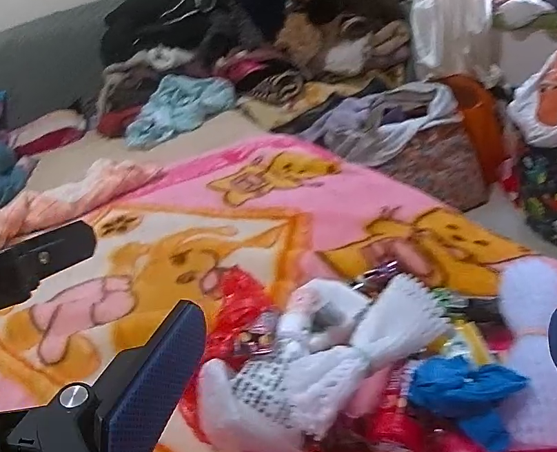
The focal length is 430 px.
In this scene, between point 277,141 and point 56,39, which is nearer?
point 277,141

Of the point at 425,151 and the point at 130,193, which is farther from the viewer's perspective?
the point at 425,151

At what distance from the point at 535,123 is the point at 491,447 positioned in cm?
102.5

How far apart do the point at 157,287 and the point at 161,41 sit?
57.90 inches

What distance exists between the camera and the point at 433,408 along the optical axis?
0.225m

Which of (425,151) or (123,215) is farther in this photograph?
(425,151)

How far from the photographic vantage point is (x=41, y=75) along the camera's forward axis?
1.868 metres

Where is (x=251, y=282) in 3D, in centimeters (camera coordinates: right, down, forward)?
(-2.2, 4.6, 34.4)

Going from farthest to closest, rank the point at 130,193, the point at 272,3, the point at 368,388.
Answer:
the point at 272,3
the point at 130,193
the point at 368,388

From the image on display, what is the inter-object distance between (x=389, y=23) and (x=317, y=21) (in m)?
0.365

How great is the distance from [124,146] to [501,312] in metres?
1.297

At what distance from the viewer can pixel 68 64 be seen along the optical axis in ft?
6.247

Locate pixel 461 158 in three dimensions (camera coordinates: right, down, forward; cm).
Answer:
(65.2, -23.9, 140.4)

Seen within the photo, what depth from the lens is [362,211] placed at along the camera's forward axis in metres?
0.521

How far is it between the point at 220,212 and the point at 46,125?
1.604 m

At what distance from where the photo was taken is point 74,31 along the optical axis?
1.887 meters

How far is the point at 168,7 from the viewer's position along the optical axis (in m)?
1.701

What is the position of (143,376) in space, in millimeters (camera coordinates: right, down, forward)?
(-33, 34, 90)

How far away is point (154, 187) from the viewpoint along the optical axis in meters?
0.829

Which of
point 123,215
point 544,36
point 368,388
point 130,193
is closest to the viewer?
point 368,388

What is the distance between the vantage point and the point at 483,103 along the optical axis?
1484 mm

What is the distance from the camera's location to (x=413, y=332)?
0.911 ft

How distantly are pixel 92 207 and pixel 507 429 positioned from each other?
2.546 ft
